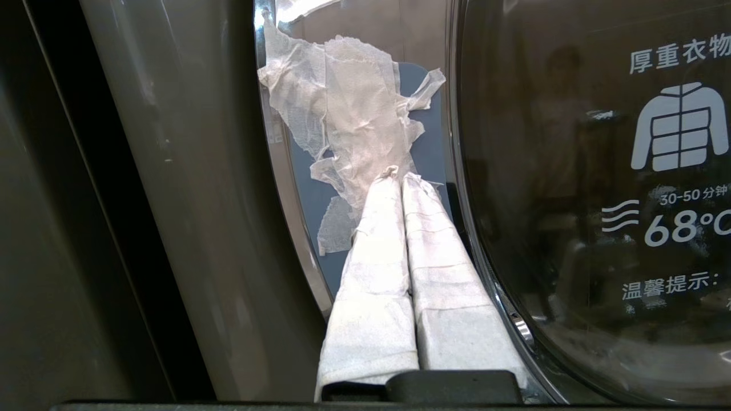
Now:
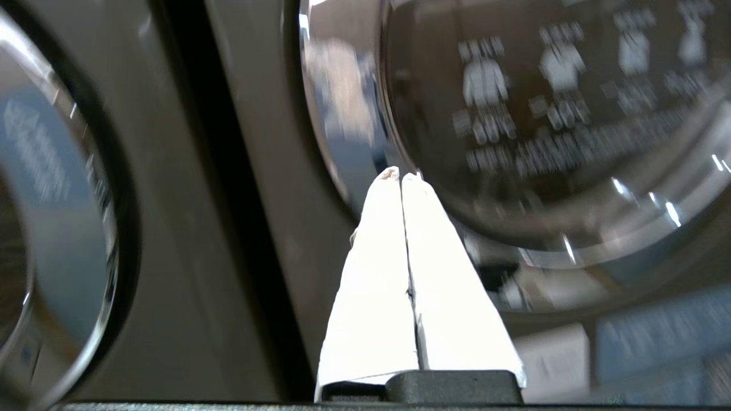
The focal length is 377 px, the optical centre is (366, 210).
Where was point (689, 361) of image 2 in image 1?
out of view
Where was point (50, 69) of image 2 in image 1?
out of view
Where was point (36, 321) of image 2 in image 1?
out of view
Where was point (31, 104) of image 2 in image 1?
out of view
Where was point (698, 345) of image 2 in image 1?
out of view
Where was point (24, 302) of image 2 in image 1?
out of view
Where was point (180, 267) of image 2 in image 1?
out of view
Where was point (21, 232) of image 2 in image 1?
out of view
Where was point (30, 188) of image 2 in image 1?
out of view
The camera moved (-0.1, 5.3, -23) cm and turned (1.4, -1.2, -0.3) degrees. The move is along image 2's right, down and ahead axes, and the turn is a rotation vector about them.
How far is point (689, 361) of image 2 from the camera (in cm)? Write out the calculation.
In image 1: out of view, so can't triangulate
Estimated depth ≈ 49.9 cm
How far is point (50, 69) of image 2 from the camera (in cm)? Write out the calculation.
In image 1: out of view, so can't triangulate
Estimated depth ≈ 31.0 cm
